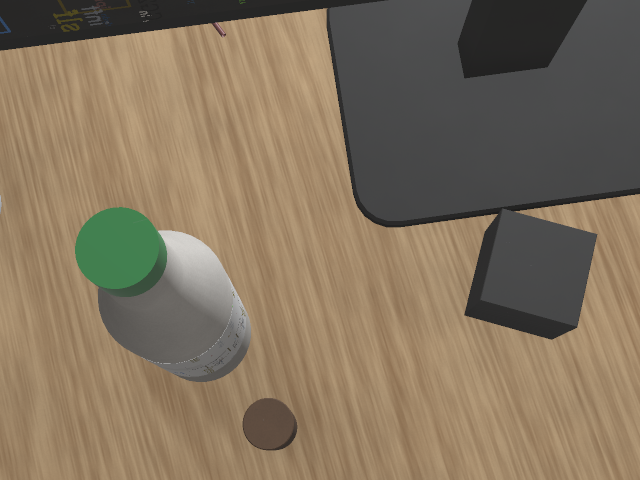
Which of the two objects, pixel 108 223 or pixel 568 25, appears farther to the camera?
pixel 568 25

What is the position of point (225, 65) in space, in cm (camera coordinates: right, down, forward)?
(-6.3, -11.6, 57.6)

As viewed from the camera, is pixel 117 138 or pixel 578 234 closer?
pixel 578 234

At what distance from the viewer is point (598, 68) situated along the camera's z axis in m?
0.565

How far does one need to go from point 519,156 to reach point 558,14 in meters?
0.095

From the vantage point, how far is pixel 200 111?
1.865 ft

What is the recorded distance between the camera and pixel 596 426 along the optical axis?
0.521 metres

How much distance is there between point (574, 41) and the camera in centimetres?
56.9

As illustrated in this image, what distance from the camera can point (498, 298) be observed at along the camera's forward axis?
0.483 meters

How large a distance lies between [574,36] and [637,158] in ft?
0.298

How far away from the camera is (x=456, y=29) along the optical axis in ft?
1.875

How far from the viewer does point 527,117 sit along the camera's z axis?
55.7cm

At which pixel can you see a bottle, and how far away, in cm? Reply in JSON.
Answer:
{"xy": [163, 295], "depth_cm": 34.3}

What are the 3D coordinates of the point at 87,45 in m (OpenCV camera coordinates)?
(-0.155, -0.130, 0.580)

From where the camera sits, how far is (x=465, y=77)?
0.562m

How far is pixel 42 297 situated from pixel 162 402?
0.329ft

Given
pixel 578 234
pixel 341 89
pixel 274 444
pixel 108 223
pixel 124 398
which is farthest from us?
pixel 341 89

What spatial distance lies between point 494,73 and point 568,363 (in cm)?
19.0
